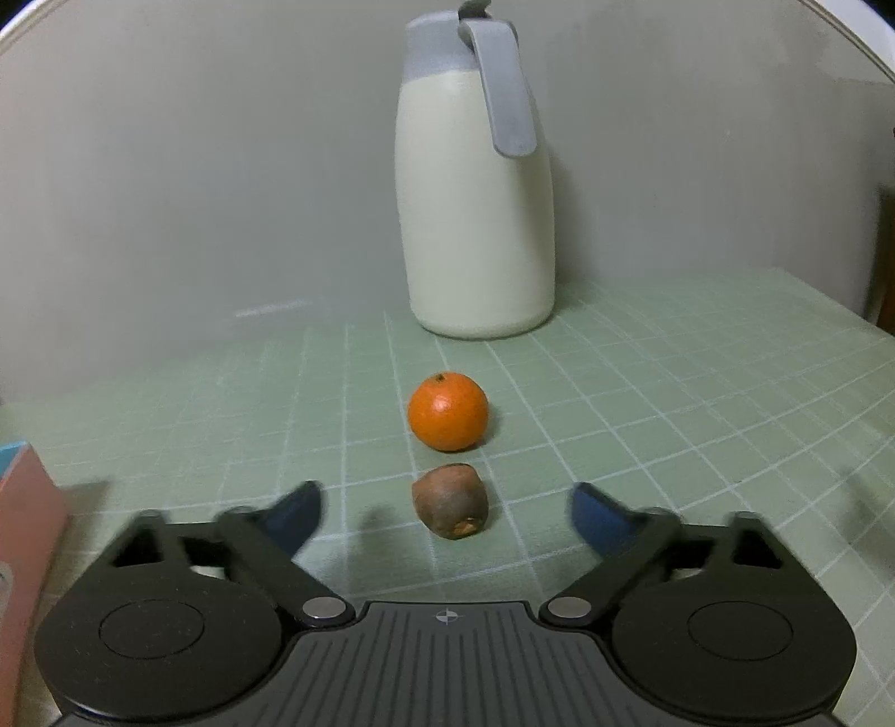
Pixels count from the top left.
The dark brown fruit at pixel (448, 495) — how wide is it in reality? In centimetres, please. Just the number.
2.9
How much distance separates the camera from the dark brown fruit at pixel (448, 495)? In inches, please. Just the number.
6.2
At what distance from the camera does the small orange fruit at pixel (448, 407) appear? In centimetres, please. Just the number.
20.2
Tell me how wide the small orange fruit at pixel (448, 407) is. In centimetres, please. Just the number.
4.0
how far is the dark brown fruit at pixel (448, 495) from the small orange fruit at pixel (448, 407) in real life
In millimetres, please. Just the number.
55
